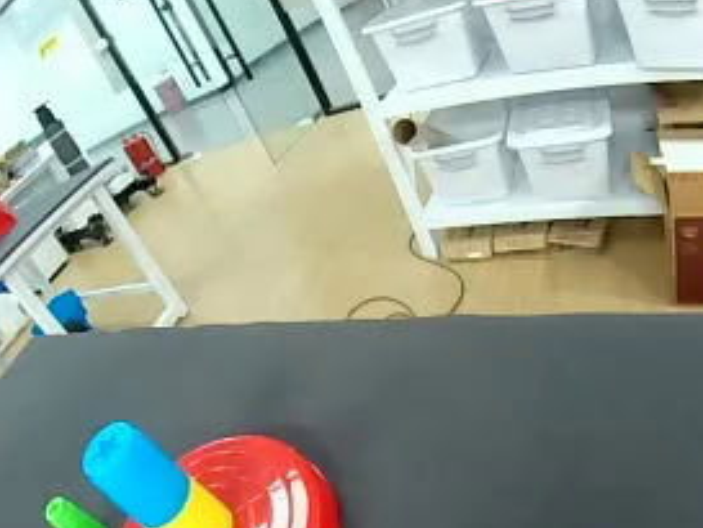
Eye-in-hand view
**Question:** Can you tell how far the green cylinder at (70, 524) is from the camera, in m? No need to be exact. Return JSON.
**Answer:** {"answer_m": 0.35}

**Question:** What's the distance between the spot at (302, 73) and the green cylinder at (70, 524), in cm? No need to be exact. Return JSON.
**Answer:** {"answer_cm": 404}

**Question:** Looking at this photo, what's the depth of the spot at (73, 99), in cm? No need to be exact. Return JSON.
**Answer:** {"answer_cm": 457}

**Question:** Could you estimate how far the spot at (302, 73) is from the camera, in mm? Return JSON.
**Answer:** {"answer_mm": 4028}

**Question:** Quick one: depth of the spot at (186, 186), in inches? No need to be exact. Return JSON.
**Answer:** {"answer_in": 147}

